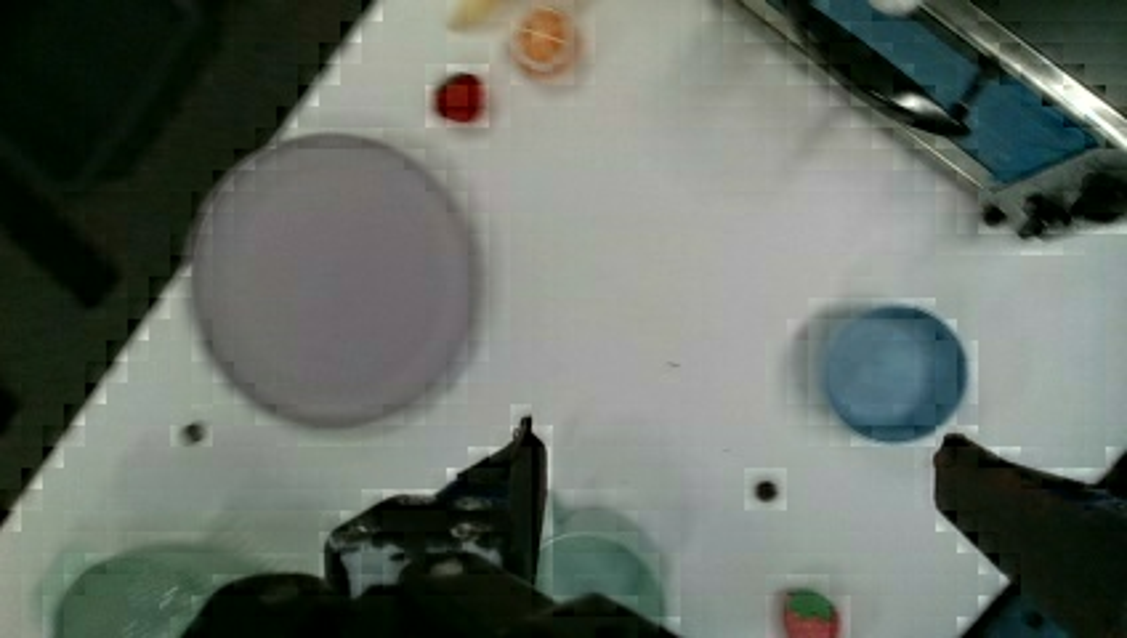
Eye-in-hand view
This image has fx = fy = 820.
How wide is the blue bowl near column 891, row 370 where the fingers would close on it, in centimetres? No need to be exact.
Approximately 10 centimetres.
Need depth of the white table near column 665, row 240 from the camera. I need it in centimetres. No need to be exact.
Approximately 61 centimetres.
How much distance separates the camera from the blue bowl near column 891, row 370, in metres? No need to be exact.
Approximately 0.60 metres.
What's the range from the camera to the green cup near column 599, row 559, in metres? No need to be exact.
Approximately 0.59 metres.
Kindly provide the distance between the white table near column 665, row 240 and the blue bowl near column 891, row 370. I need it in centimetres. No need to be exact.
Approximately 19 centimetres.
